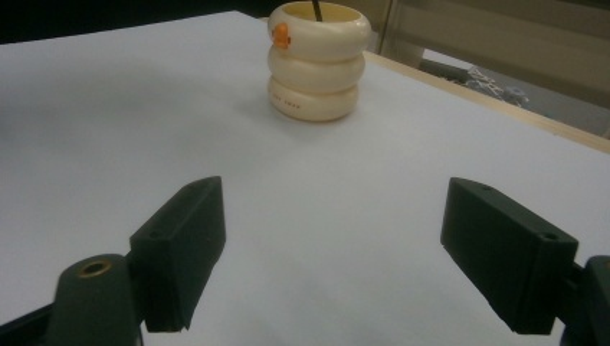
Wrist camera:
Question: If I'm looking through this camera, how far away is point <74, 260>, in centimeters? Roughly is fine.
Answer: Its depth is about 19 cm.

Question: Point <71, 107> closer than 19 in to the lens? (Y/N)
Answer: Y

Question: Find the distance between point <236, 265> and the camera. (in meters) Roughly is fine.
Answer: Its depth is about 0.20 m.

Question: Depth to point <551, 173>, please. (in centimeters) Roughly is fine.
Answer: Approximately 30 cm.

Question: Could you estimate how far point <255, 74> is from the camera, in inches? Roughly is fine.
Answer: 16 in.

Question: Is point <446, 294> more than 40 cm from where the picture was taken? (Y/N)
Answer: N

